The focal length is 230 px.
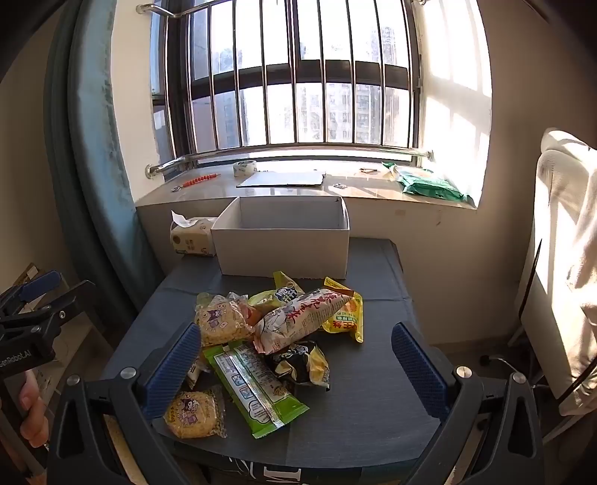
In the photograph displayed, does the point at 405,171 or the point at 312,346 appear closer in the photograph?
the point at 312,346

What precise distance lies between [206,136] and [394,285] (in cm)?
106.3

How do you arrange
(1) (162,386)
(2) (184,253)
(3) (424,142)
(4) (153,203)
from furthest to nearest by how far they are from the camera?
1. (3) (424,142)
2. (4) (153,203)
3. (2) (184,253)
4. (1) (162,386)

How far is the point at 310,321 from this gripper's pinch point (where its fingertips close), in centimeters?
19.8

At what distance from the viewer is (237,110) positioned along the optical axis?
0.852 m

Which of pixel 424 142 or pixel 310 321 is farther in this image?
pixel 424 142

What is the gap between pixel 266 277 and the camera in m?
0.506

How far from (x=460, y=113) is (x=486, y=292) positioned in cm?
69.6

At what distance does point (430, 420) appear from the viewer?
214 millimetres

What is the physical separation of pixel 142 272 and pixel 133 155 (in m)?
0.469

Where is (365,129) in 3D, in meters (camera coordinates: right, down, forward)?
(0.312, -0.560, 0.851)

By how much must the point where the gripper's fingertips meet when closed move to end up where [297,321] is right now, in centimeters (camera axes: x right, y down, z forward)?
(0.3, 5.0, 17.4)

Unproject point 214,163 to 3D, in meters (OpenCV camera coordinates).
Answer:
(-0.436, -0.524, 1.135)

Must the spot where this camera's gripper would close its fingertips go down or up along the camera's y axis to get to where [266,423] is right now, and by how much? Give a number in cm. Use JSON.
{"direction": "down", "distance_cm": 16.0}

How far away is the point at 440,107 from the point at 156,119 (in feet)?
4.098

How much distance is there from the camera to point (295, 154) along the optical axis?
107.4 cm

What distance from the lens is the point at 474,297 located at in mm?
707

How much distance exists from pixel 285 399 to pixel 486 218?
0.754 metres

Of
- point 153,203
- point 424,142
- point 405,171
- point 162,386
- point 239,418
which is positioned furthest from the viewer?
point 424,142

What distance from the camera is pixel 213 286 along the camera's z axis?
48.4cm

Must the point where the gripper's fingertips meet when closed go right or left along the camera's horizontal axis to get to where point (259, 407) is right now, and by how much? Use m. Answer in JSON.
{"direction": "left", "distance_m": 0.043}

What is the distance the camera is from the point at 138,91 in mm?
586

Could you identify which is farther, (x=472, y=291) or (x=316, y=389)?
(x=472, y=291)

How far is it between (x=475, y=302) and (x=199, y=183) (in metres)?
1.222

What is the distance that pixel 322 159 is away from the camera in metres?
1.056

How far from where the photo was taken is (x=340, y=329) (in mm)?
342

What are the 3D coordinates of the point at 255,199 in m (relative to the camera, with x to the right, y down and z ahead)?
(-0.108, -0.163, 0.619)
